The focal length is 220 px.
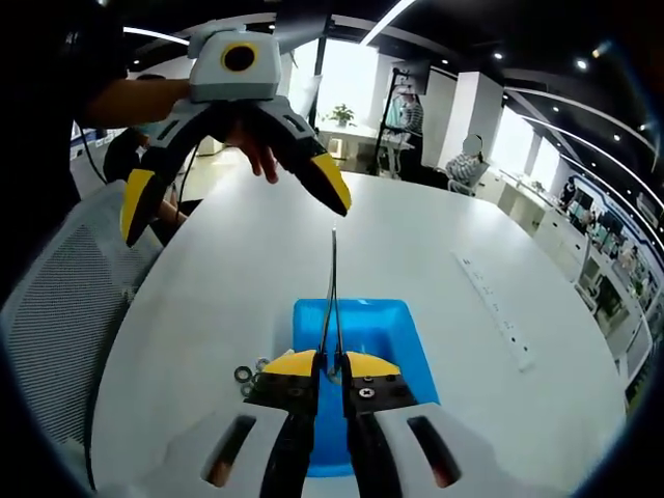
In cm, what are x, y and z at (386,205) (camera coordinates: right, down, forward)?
(14.2, -12.8, 56.5)

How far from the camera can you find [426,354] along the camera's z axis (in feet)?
0.770

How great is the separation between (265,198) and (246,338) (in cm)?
36.8

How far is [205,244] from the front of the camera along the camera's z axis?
1.108 ft

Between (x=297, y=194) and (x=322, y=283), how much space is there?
12.22 inches

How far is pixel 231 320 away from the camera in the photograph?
237mm

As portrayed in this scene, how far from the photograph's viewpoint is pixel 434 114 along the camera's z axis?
3.214m

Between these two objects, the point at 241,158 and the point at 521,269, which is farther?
the point at 241,158

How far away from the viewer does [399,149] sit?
2.052 metres

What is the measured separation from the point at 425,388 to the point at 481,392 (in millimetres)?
119

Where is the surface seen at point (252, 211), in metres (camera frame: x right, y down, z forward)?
(-0.175, -0.092, 0.446)

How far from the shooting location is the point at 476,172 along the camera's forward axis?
5.832 ft

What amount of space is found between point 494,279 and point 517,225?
59.6 centimetres

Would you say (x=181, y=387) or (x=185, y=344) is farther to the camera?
(x=185, y=344)

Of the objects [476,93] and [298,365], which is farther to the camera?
[476,93]

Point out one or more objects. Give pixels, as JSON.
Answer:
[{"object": "tweezers", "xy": [334, 301]}]

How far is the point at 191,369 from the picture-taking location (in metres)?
0.173

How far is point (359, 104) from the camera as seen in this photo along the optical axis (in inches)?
121.52
